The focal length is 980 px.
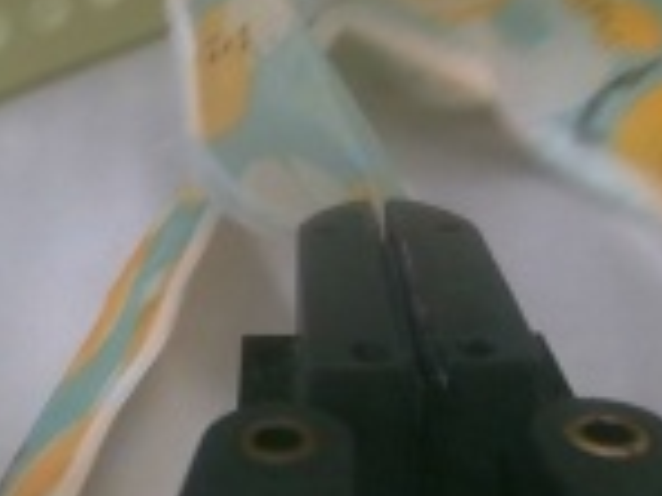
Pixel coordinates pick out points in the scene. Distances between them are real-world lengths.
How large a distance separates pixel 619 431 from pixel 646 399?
4.26 inches

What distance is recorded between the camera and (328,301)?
8.4 cm

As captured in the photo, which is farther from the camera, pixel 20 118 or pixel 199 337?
pixel 20 118

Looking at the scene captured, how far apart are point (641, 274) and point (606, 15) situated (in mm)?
69

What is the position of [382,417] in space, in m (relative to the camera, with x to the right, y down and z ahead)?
(0.004, 0.013, 0.076)

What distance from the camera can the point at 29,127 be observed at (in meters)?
0.239

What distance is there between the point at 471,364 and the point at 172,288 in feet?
0.389

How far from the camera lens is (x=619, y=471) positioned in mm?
66

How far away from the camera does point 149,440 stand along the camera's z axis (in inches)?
7.27

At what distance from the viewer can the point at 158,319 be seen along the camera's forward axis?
0.180 meters

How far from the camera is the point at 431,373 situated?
7.7 cm

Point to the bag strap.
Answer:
(288, 100)

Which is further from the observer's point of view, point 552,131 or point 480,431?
point 552,131

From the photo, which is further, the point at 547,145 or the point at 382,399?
the point at 547,145

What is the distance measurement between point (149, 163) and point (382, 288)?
14.9 centimetres

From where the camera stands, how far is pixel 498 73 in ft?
0.723

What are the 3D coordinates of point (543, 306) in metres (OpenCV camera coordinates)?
(0.040, 0.011, 0.188)

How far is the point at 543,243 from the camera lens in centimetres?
19.6
